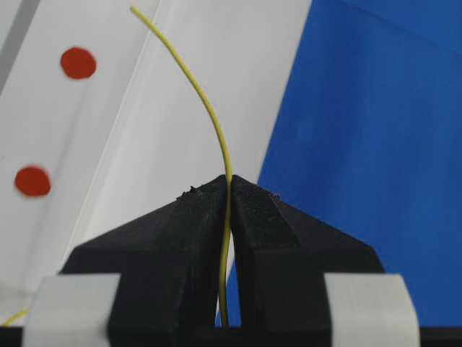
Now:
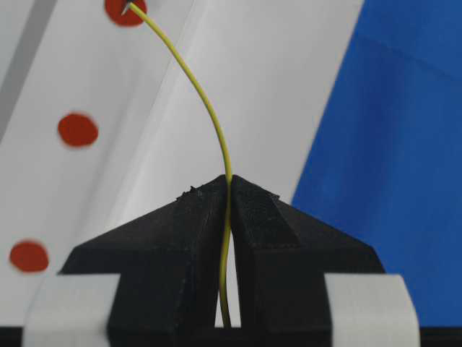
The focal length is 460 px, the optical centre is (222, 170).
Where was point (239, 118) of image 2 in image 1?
[220, 64]
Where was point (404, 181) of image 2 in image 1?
[373, 126]
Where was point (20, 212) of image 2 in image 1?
[24, 139]
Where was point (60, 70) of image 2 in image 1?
[61, 12]
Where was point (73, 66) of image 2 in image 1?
[72, 9]
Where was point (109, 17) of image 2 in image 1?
out of view
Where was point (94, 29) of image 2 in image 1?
out of view
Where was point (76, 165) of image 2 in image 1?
[75, 97]
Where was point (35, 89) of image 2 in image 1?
[37, 29]
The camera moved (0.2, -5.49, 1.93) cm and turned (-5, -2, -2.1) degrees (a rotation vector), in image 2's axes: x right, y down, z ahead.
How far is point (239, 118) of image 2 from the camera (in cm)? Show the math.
In image 1: (220, 64)
Lens distortion: small
Without the rotation = (220, 64) rotated by (5, 2, 2.1) degrees = (241, 21)
Shift in y = 21 - 118 = -97 px
Pixels from centre = 21 - 170 = -149 px
Depth = (focal length * move down - pixels from centre * move ahead) / shift = (460 * (-5.49) - (-149) * 1.93) / (-97) = (-2525.4 - (-287.57)) / (-97) = -2237.83 / (-97) = 23.1 cm
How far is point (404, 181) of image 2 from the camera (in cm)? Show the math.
In image 1: (373, 126)
Lens distortion: small
Without the rotation = (373, 126) rotated by (5, 2, 2.1) degrees = (395, 90)
Shift in y = 90 - 181 = -91 px
Pixels from centre = 90 - 170 = -80 px
Depth = (focal length * move down - pixels from centre * move ahead) / shift = (460 * (-5.49) - (-80) * 1.93) / (-91) = (-2525.4 - (-154.4)) / (-91) = -2371 / (-91) = 26.1 cm
